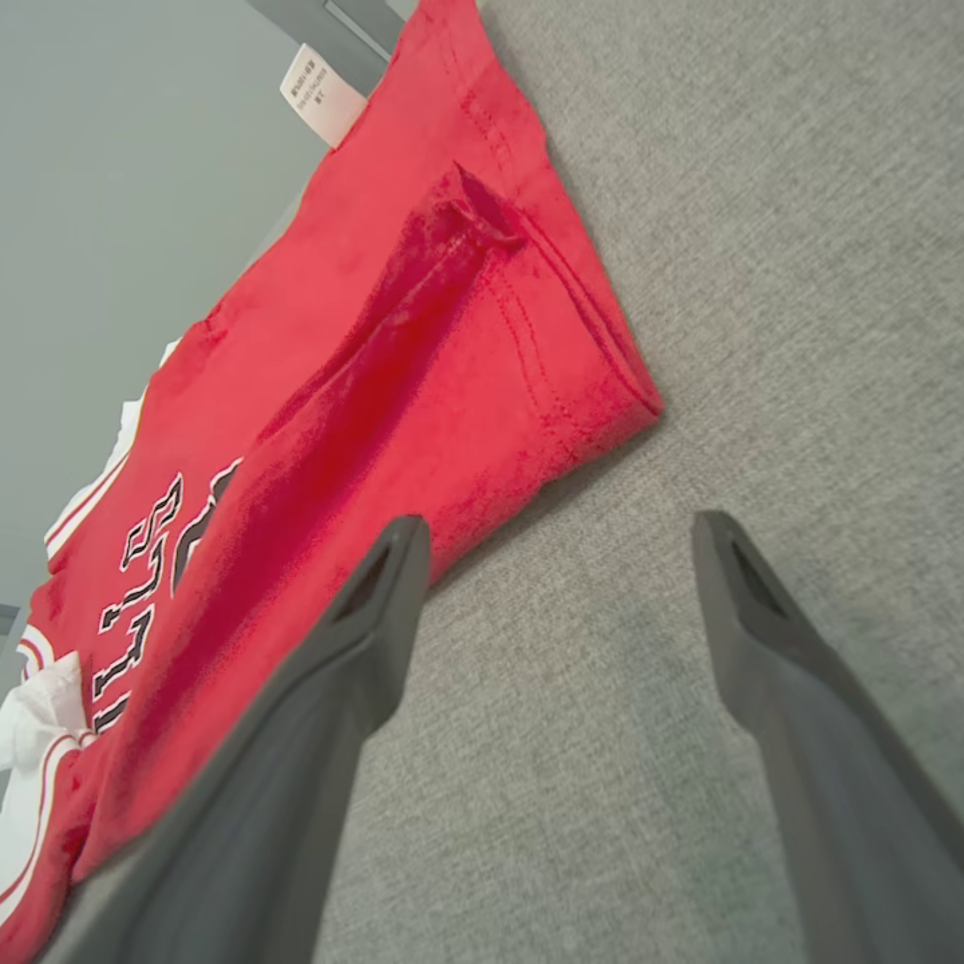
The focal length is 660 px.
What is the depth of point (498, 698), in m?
0.145
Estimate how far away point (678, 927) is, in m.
0.112
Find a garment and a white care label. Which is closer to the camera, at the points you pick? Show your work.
Garment: at (403, 376), depth ~ 17.5 cm
White care label: at (319, 95), depth ~ 27.2 cm
Depths: 17.5 < 27.2
Answer: garment
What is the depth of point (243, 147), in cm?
62.8
